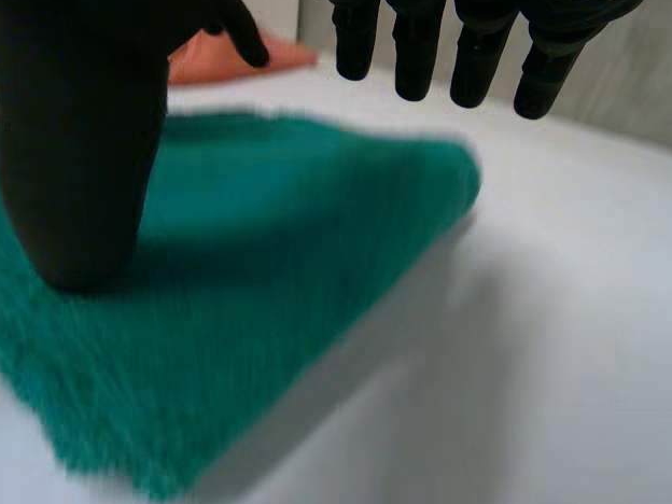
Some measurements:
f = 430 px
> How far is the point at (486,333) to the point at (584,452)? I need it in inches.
2.2 inches
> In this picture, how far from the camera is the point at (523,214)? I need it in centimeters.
27.9 centimeters
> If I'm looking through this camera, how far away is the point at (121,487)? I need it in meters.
0.119 meters
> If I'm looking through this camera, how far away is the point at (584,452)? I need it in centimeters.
13.7 centimeters
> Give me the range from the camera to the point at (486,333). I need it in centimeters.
17.9 centimeters
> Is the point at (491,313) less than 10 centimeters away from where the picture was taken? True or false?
false
